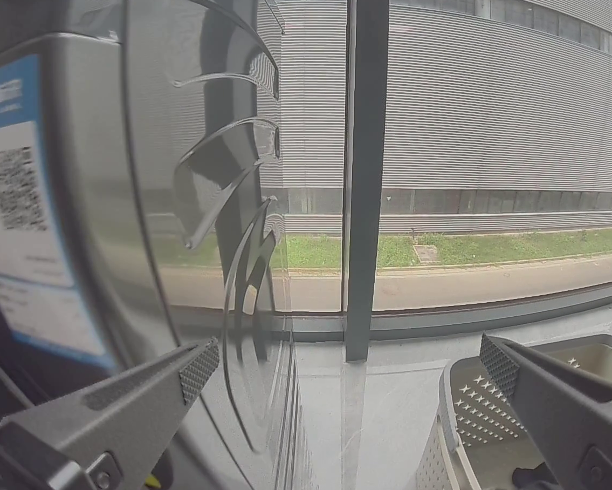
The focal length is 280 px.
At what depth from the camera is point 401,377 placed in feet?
2.383

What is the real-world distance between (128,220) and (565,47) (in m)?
1.048

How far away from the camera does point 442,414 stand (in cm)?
30.7

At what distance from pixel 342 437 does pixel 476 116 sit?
34.35 inches

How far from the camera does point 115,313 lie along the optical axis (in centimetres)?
9.7

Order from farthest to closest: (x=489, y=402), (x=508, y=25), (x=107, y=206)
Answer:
(x=508, y=25), (x=489, y=402), (x=107, y=206)

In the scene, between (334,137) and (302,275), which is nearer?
(334,137)

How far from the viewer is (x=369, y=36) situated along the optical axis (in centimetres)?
43.7

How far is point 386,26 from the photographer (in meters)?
0.427

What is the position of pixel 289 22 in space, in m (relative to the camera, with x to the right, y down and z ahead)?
(-0.053, -0.517, 0.535)

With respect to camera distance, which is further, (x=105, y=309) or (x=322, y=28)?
(x=322, y=28)

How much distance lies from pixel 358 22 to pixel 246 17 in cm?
35.5

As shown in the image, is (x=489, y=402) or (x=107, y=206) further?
(x=489, y=402)

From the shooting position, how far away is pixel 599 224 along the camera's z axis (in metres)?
0.719

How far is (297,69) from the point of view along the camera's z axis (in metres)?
0.588

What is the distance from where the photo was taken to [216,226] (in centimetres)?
18.8

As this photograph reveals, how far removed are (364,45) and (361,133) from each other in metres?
0.176

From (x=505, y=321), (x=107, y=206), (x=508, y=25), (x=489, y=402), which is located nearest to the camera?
(x=107, y=206)

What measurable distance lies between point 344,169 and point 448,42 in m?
0.431

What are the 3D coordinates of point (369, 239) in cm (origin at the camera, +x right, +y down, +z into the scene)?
(14.2, -1.0, 62.5)

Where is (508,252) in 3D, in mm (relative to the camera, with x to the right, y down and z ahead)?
(670, 45, 793)

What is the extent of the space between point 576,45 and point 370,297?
978 mm

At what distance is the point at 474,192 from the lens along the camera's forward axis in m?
0.712
